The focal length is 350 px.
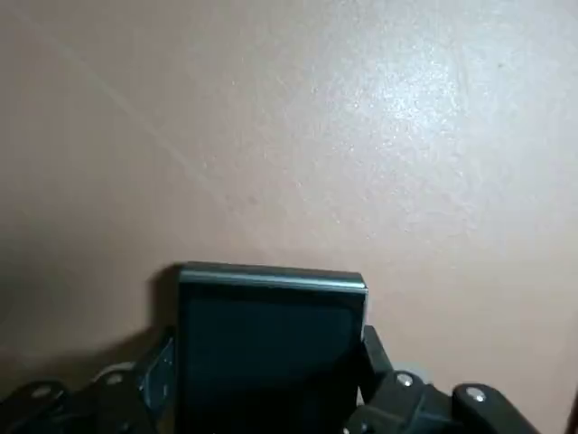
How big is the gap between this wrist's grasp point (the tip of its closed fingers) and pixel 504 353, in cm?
10.7

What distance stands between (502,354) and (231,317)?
4.95 inches

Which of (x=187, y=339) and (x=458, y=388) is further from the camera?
(x=187, y=339)

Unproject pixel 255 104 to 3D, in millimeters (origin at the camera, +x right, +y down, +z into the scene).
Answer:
(-14, -46, 138)

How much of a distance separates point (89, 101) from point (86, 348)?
0.11 meters

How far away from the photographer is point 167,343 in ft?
0.41

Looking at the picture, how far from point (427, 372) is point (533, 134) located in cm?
11.3

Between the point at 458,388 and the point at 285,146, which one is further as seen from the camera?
the point at 285,146

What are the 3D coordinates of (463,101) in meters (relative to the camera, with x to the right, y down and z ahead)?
(0.069, -0.048, 0.138)

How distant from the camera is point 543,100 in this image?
0.456 ft

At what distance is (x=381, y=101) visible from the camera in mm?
138

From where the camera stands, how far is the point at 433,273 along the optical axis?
0.15m

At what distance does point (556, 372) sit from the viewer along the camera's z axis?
162 mm

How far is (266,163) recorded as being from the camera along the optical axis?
0.14 metres

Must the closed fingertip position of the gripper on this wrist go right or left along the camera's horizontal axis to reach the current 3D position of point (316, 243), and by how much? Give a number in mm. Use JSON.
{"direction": "right", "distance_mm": 19}

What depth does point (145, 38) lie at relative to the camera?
13.2 cm

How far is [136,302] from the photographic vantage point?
151mm

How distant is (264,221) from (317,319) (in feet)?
0.15

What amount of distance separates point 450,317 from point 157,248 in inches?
5.20

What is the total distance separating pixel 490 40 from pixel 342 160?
2.87 inches

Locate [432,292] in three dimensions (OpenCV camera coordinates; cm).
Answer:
(6.2, 3.1, 15.4)

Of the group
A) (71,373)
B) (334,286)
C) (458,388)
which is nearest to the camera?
(458,388)

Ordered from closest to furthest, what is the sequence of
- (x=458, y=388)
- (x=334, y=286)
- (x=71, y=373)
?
1. (x=458, y=388)
2. (x=334, y=286)
3. (x=71, y=373)

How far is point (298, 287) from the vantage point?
13.2 cm

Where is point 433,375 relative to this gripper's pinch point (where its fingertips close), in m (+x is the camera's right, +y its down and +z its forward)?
(0.075, 0.021, 0.006)

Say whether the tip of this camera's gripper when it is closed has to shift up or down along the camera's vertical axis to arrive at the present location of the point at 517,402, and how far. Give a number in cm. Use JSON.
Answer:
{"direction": "down", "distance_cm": 3.5}

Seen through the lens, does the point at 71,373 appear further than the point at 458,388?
Yes
